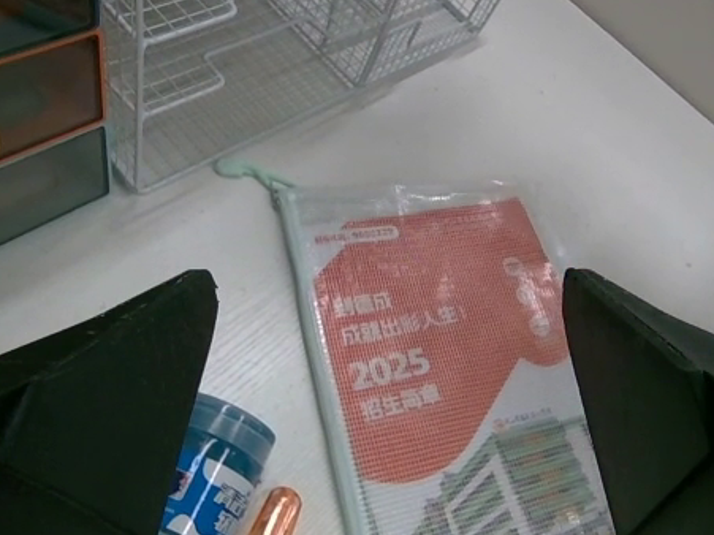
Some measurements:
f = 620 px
Input: When the blue jar is dragged toward the photo's centre, which side of it leads, right or left?
Output: Right
Input: A card covers exactly one half of the image, left or right. Which half must it be if the blue jar is showing?
Output: Right
